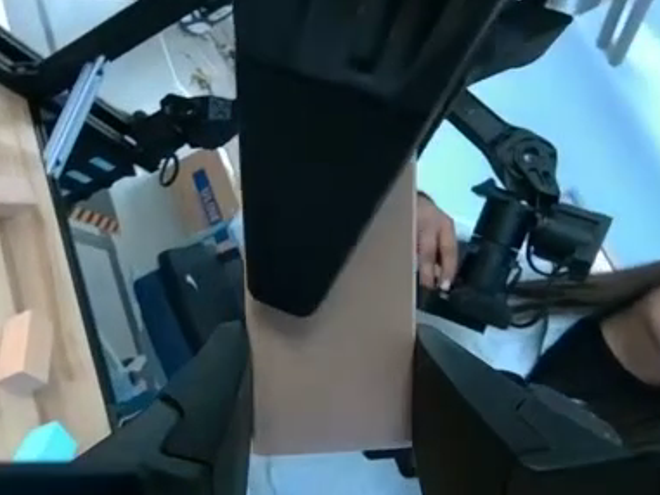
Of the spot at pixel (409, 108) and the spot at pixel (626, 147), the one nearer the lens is the spot at pixel (409, 108).
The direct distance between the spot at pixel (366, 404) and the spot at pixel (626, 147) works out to 358 cm.
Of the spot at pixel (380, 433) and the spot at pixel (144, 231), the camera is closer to the spot at pixel (380, 433).
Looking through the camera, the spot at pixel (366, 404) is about 10 cm away.
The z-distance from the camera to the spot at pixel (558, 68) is 339 cm.
